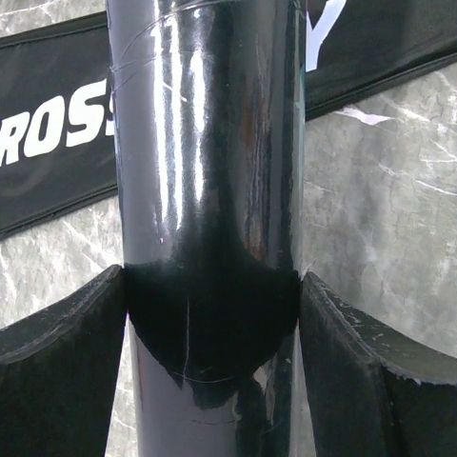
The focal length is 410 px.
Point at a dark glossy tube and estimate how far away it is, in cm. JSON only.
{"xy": [208, 54], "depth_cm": 11.0}
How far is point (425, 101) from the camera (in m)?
0.246
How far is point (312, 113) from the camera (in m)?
0.268
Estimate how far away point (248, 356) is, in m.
0.129
